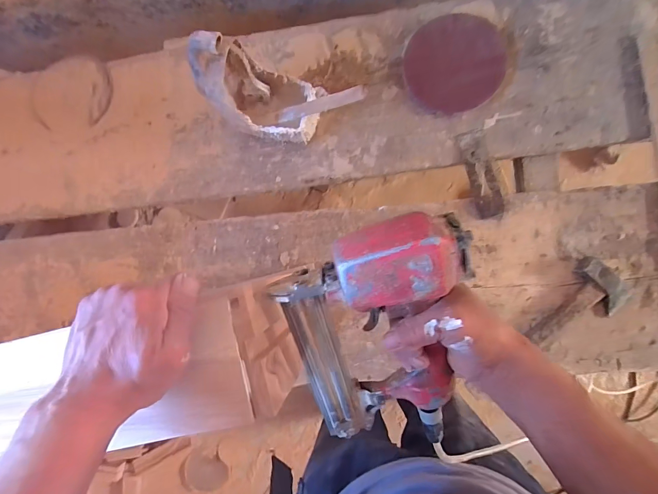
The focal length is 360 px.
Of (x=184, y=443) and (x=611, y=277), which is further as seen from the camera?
(x=184, y=443)

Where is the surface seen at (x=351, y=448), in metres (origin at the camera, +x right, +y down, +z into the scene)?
(0.038, 0.336, 0.594)

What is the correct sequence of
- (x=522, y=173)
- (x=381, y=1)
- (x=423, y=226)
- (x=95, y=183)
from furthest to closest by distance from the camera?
(x=381, y=1)
(x=95, y=183)
(x=522, y=173)
(x=423, y=226)

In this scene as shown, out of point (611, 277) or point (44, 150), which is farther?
point (44, 150)

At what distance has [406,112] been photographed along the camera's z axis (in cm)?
63.1

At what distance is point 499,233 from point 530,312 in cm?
13.9

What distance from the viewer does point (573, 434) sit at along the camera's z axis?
0.946 ft

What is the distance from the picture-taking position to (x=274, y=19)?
0.84m

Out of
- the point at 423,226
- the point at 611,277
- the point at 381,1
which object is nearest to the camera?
the point at 423,226

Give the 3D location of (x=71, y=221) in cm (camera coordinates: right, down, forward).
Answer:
(-104.2, -10.1, 144.2)

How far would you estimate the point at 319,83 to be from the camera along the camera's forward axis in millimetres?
661

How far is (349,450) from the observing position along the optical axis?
0.59m

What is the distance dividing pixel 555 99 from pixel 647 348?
16.90 inches

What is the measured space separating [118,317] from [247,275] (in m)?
0.40

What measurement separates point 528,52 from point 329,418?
66.3cm

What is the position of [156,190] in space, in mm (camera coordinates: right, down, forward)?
(-337, -111, 696)

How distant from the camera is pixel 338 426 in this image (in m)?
0.38

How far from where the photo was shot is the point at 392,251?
267 mm

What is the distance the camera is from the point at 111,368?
255 millimetres

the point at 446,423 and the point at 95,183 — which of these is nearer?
the point at 446,423

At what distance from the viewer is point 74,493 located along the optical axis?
22.4cm

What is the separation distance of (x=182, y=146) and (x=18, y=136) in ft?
1.19

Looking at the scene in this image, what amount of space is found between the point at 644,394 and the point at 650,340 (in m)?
0.79
